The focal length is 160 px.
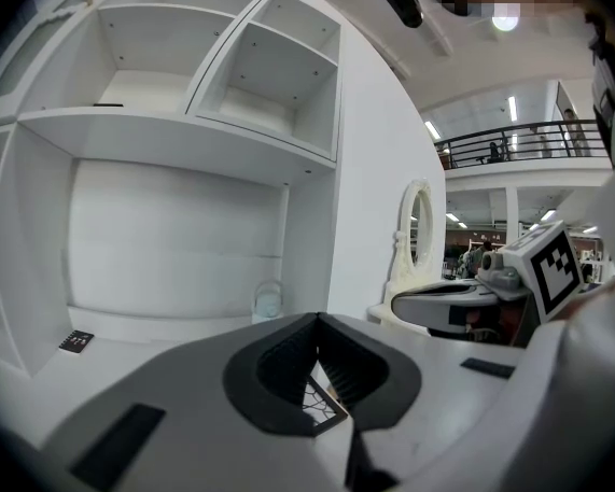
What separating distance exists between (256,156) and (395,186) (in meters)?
0.861

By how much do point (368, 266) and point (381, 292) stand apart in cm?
21.5

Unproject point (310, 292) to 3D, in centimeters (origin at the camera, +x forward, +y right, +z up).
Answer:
(37.4, 0.7, -10.9)

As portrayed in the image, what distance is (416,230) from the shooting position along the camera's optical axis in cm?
121.3

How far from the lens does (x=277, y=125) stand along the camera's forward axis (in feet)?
1.515

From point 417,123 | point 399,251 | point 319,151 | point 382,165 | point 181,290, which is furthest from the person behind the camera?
point 417,123

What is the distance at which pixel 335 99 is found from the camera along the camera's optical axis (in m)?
0.292

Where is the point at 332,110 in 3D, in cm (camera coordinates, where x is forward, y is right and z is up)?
(30.1, 5.5, 31.2)

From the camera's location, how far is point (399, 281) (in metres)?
0.848

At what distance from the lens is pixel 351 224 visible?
68.0cm

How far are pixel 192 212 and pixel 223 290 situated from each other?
242 millimetres

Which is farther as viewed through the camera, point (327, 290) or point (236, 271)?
point (236, 271)

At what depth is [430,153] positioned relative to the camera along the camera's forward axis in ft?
3.864

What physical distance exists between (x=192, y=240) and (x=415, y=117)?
177.6 cm

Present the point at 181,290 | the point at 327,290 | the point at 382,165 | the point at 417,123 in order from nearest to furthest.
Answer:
the point at 327,290, the point at 181,290, the point at 382,165, the point at 417,123

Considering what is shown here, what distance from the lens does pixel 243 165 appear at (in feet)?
1.094

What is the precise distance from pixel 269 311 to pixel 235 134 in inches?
14.55

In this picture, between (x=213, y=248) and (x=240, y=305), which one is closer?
(x=213, y=248)

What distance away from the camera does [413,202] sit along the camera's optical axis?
87.5 cm

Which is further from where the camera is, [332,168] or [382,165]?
[382,165]

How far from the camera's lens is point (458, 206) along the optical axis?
11.249ft

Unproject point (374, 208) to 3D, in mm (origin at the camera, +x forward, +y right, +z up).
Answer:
(757, 332, 186)

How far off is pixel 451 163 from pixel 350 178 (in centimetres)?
363.8
